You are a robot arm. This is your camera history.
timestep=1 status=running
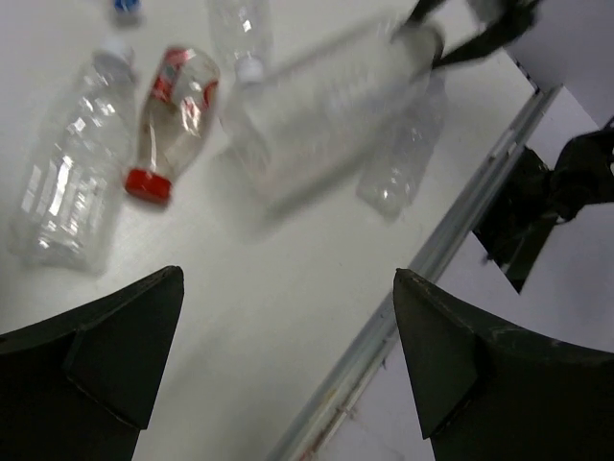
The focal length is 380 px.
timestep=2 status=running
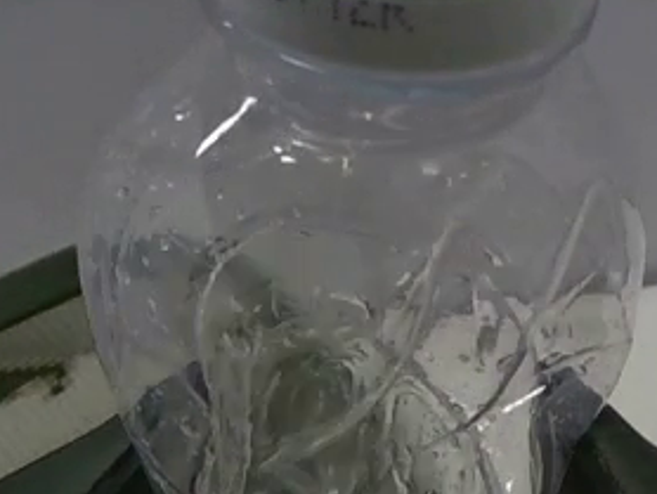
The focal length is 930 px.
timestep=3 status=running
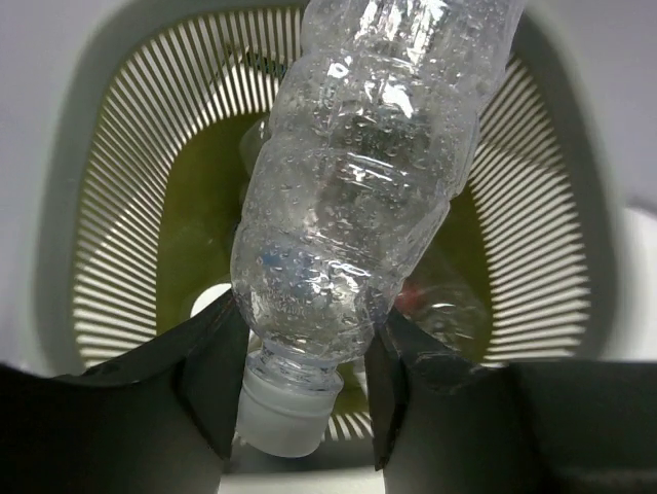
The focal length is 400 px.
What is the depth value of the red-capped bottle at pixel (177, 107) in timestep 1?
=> 352 millimeters.
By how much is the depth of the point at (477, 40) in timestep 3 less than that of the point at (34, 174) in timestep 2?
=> 505 millimeters.
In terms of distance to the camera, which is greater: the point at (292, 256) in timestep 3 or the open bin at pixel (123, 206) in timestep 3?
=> The open bin at pixel (123, 206) in timestep 3.
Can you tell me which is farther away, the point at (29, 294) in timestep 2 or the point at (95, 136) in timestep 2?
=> The point at (95, 136) in timestep 2.
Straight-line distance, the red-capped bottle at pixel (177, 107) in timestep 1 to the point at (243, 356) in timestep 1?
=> 246 millimeters.
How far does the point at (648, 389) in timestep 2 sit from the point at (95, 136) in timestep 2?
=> 415 millimeters.
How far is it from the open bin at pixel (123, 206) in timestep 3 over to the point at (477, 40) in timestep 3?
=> 192 millimeters.
